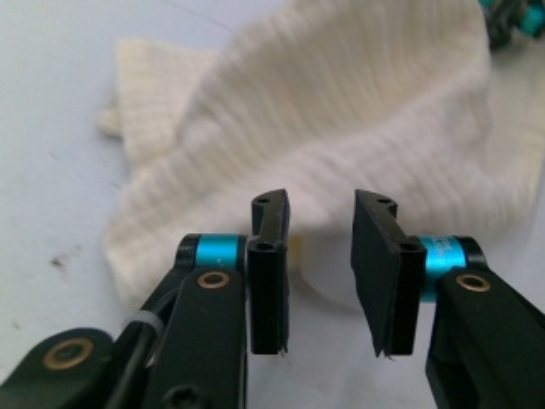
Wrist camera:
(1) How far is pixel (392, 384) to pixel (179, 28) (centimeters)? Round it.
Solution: They're about 23 cm apart.
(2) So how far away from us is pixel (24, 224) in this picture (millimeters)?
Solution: About 169 mm.
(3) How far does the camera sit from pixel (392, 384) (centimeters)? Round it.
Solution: 13 cm.
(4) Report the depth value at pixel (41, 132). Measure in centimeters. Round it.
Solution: It's roughly 20 cm from the lens.
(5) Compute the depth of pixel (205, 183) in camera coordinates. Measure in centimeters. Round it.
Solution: 16 cm.
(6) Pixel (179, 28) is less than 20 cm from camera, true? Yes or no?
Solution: no
